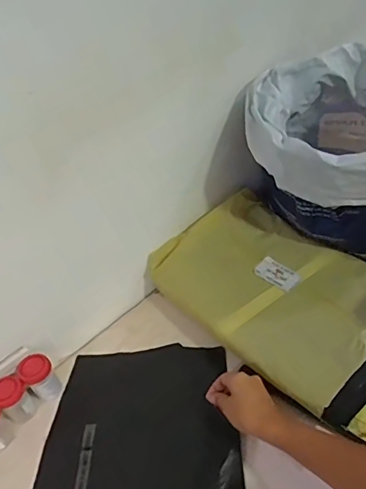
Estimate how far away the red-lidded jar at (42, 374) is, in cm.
67.5
